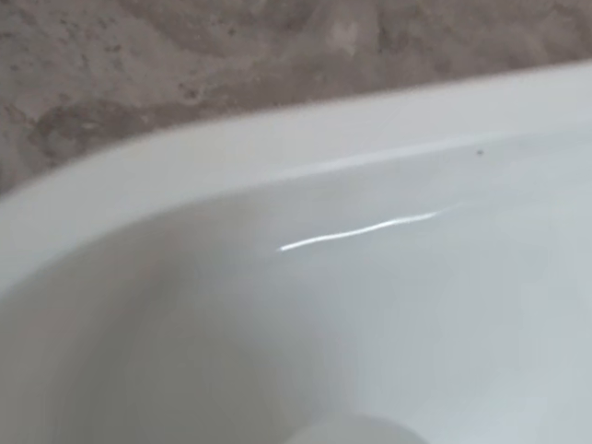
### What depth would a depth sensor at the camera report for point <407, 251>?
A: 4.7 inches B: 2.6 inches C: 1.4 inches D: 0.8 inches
A

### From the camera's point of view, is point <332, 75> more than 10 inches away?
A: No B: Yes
A

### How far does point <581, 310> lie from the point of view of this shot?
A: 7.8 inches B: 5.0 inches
B

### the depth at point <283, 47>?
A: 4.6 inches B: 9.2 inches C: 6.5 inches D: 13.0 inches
A

